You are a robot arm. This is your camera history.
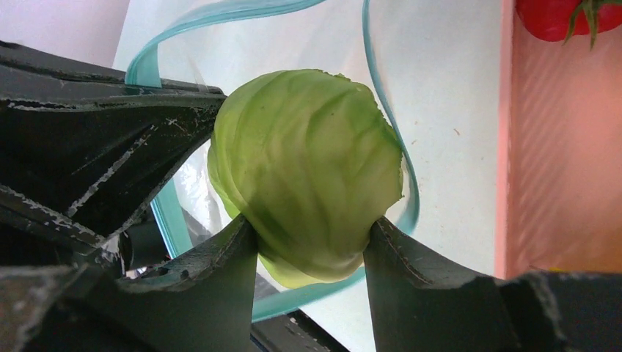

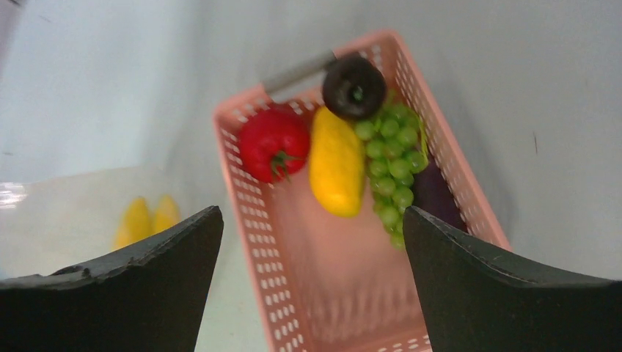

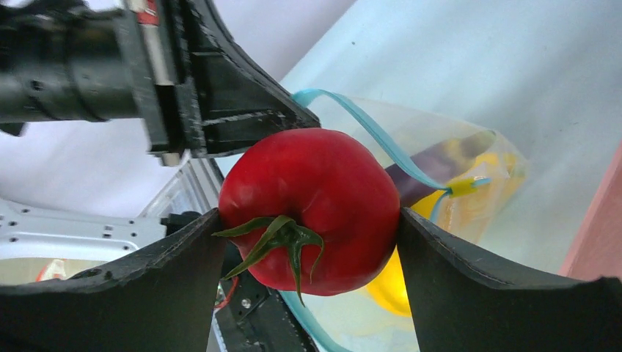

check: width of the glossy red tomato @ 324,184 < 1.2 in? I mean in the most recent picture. no
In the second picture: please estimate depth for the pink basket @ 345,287 13.1 in
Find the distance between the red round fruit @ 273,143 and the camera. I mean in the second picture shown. 12.8 in
